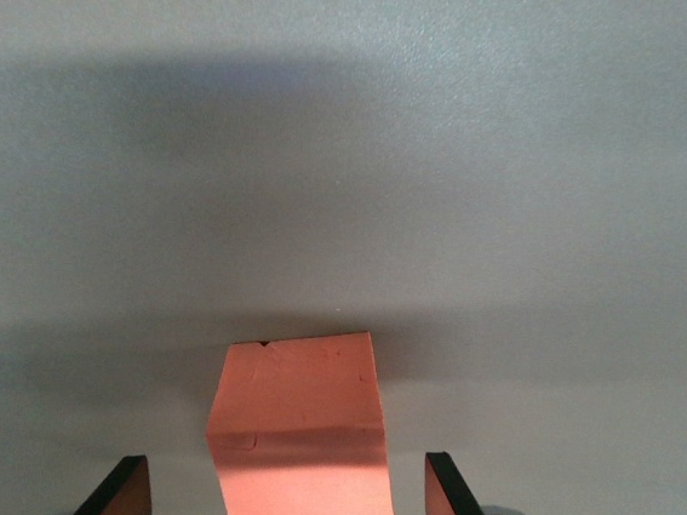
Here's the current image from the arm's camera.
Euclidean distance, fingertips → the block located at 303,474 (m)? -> My estimate: 0.008m.
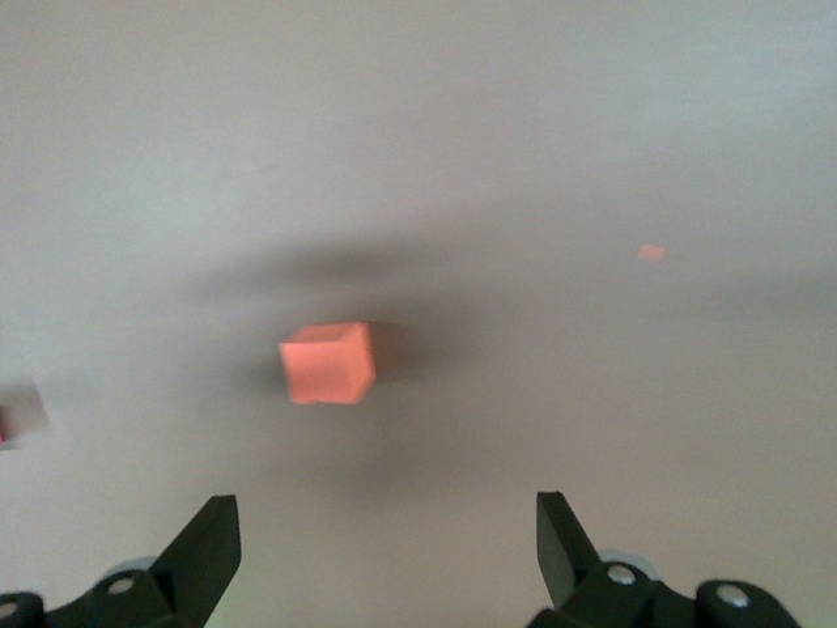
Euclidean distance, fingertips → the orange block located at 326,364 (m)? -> My estimate: 0.273m.
